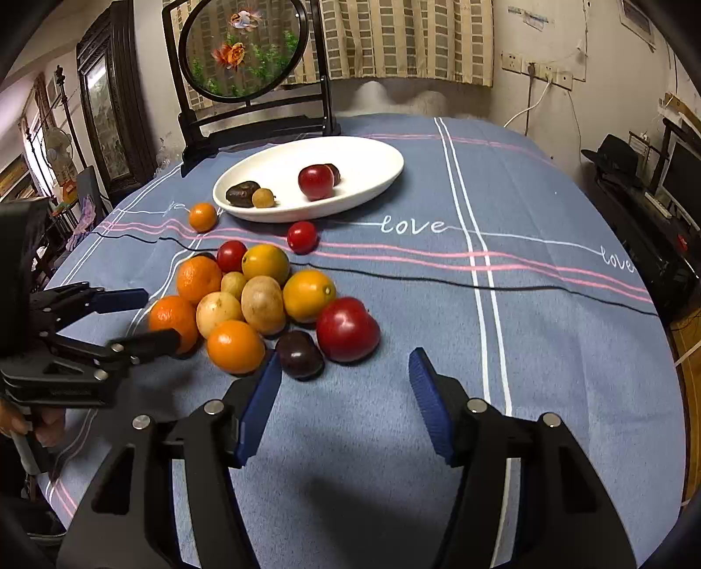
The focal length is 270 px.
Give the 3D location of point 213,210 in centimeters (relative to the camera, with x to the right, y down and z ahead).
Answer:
(-16.8, -9.6, 30.2)

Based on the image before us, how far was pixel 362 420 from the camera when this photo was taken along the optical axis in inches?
5.58

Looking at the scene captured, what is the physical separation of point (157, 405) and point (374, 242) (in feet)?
0.77

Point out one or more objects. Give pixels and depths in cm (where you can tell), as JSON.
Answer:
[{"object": "big red fruit", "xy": [347, 329], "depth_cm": 15.2}, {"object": "black stand", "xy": [245, 57]}, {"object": "white plate", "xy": [377, 175]}, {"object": "dark plum", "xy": [300, 354], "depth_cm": 15.4}, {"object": "thin black cable", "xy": [438, 280]}]

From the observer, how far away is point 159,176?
507 millimetres

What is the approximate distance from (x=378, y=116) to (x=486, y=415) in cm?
67.8

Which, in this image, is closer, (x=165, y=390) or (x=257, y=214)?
(x=165, y=390)

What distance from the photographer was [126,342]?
11.7cm

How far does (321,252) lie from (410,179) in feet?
0.55

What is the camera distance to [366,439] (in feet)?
0.44

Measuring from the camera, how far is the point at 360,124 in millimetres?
522

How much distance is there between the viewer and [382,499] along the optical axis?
108mm

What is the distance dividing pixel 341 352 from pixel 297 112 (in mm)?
1216

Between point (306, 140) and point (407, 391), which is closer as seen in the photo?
point (407, 391)

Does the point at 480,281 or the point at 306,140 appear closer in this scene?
the point at 480,281

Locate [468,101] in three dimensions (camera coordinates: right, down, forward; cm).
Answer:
(49.1, -74.8, 81.9)

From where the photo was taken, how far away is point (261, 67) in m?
0.39

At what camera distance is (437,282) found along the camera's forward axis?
0.20m
